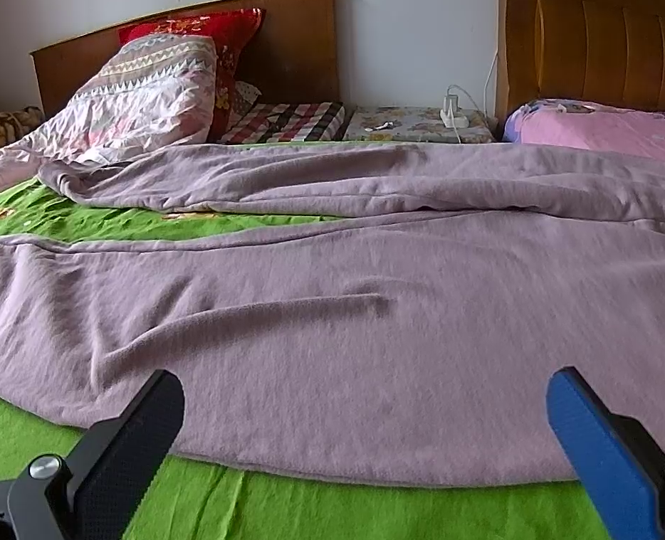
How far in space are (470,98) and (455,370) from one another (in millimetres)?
1590

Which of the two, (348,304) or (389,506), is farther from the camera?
(348,304)

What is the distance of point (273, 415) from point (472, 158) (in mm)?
415

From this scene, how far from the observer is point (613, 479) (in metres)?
0.068

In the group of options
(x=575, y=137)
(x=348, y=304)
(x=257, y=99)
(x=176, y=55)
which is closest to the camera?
(x=348, y=304)

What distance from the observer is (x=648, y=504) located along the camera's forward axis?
0.054 m

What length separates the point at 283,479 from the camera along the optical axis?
0.189 metres

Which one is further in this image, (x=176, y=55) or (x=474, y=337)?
(x=176, y=55)

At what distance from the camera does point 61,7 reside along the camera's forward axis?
1.494 meters

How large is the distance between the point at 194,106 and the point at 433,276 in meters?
1.066

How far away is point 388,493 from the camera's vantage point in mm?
180

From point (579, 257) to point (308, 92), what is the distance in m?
1.499

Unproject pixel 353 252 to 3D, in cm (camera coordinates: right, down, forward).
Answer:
(1.6, -1.4, 34.5)

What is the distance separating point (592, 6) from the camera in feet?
3.865

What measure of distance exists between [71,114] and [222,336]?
4.736 feet

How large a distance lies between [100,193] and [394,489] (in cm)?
49.5

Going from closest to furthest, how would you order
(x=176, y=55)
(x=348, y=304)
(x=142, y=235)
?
(x=348, y=304)
(x=142, y=235)
(x=176, y=55)

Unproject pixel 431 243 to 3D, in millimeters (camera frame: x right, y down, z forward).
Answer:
(78, -21, 344)

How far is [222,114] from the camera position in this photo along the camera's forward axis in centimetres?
131.2

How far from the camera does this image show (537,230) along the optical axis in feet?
1.133

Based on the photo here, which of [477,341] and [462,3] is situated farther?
[462,3]

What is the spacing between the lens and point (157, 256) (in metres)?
0.359

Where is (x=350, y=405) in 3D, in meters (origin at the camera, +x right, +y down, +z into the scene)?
(0.009, 0.070, 0.221)
